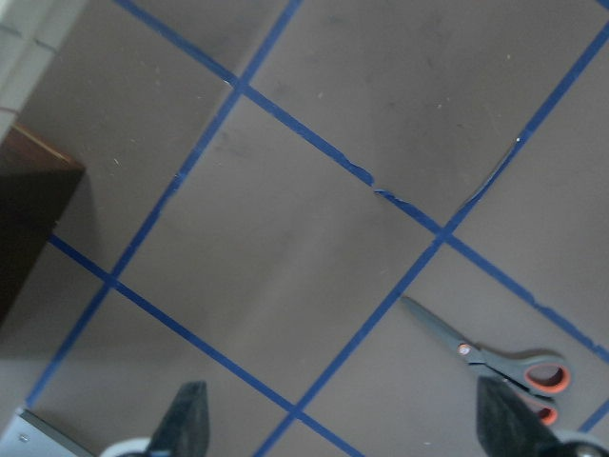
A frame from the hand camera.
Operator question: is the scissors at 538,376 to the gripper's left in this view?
No

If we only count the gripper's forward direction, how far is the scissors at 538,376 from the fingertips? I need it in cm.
26.8 centimeters

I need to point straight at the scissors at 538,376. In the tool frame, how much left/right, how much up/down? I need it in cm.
Right: 21.5 centimeters; down: 11.5 centimeters

